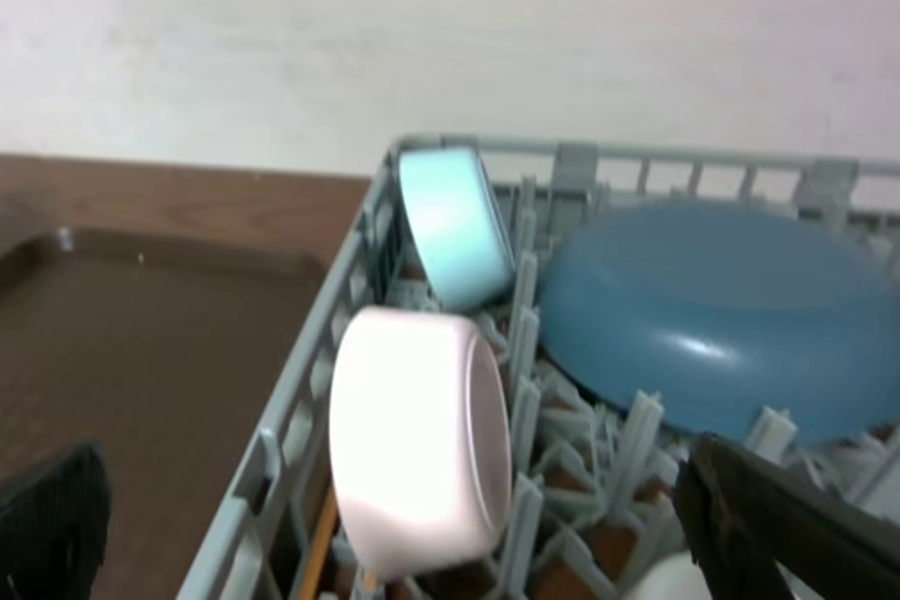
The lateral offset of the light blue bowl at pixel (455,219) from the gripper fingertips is 1.6 inches right.
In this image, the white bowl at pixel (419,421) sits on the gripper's right.
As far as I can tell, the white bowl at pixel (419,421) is 8.3 inches from the camera.
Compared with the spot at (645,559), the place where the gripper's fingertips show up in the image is higher.
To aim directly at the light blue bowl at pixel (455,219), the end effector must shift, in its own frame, down.
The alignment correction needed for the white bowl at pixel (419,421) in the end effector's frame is 0.5 inches right and 2.5 inches down.
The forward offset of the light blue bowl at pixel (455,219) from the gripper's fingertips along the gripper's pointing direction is 10.2 inches.
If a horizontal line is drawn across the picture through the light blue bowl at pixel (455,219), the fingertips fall below it.
